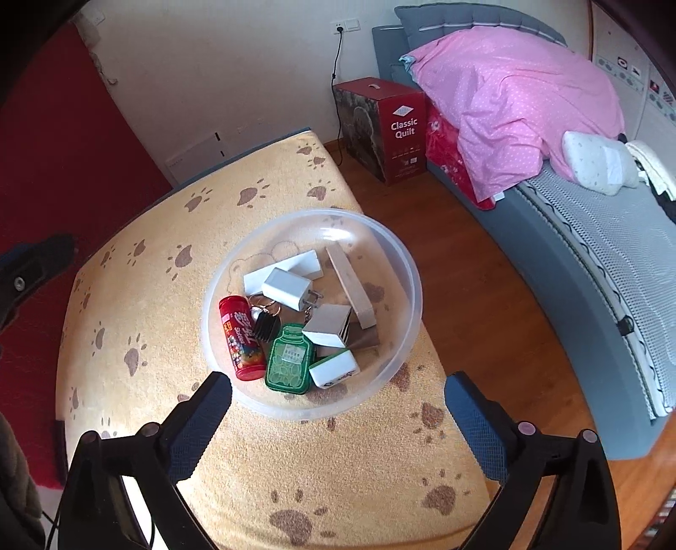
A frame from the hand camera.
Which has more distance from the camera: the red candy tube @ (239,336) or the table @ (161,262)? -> The table lies farther out.
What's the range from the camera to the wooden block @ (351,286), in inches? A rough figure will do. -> Looks like 9 in.
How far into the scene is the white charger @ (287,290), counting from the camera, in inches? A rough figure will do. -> Looks like 10 in.
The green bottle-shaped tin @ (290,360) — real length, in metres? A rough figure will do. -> My estimate is 0.07 m.
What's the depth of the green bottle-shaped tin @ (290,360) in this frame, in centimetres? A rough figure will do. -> The camera is 23 cm from the green bottle-shaped tin @ (290,360).
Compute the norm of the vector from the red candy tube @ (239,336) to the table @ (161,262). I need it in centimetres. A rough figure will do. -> It comes to 26 cm.
